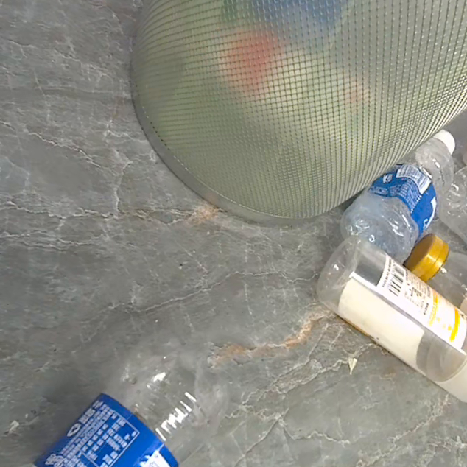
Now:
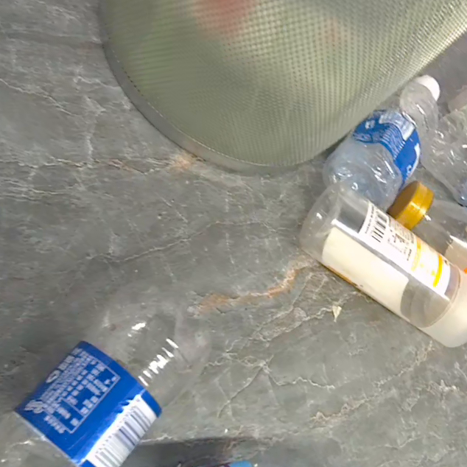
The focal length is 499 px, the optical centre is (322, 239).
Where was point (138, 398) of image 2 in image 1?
[156, 454]
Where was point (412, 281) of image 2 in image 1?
[428, 334]
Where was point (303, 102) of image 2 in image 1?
[325, 158]
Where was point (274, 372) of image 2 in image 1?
[289, 425]
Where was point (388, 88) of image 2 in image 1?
[408, 147]
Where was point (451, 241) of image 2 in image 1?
out of view
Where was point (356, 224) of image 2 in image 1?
[374, 277]
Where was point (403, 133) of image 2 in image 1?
[420, 187]
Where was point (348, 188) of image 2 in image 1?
[364, 240]
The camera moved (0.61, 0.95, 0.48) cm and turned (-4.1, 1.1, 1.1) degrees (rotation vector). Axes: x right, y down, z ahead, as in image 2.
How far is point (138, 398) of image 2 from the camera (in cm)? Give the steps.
In image 1: (156, 454)
Lens distortion: small, but non-square pixels can throw off triangulation
Estimated depth ≈ 24.7 cm
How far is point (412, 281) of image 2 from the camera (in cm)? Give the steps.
In image 1: (428, 334)
Lens distortion: small, but non-square pixels can throw off triangulation
Estimated depth ≈ 37.5 cm
